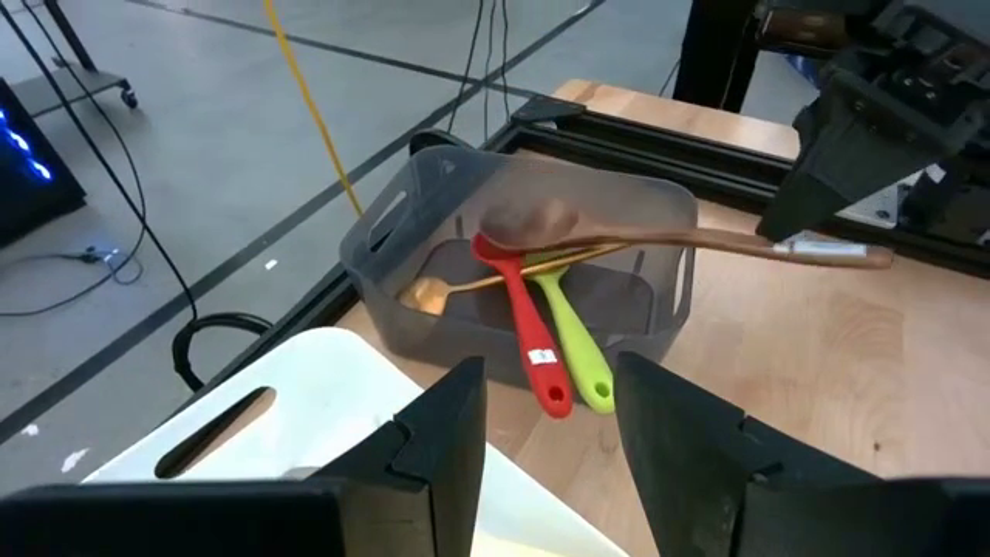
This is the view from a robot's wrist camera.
If the brown wooden spoon at (x=650, y=237) were shoved straight toward the gold ladle at (x=441, y=291), which way would it slide in the camera's view, right or left?
left
If rows were numbered upward starting from the bottom edge, which of the brown wooden spoon at (x=650, y=237) or the red spoon at (x=523, y=328) would be in a lower-numbered row?
the red spoon
If the image's left-right axis were reversed, which side of the brown wooden spoon at (x=650, y=237) would the gold ladle at (x=441, y=291) be on: right or left?
right
